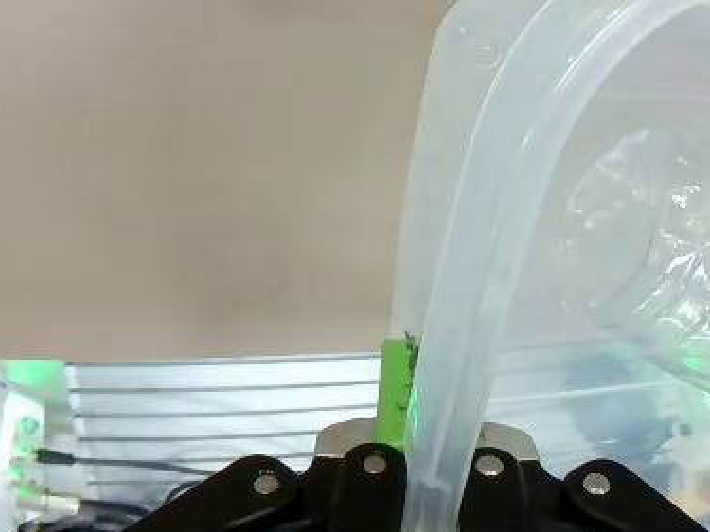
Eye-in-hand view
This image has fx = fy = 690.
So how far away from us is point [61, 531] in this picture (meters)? Around 0.623 meters.
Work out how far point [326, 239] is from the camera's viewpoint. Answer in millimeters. Around 391 millimeters.
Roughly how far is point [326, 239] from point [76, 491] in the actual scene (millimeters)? Around 378 millimeters.
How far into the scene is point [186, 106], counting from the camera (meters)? Around 0.335 meters.
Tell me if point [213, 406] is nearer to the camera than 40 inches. Yes.
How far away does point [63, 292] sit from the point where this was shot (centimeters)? Around 37.2 centimeters.
